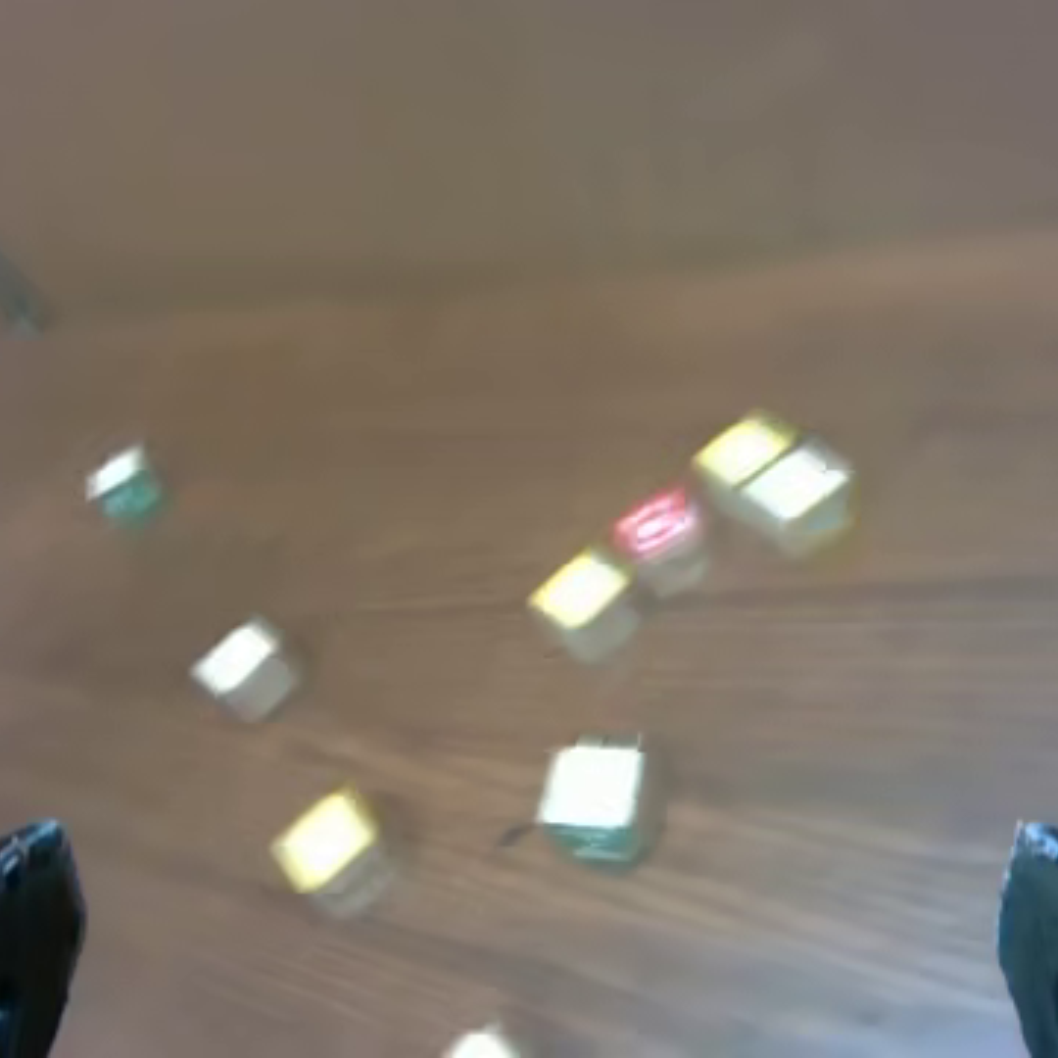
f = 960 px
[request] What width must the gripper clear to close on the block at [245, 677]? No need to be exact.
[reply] That'd be about 4 cm.
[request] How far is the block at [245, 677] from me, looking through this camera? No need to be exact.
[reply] Depth: 45 cm.
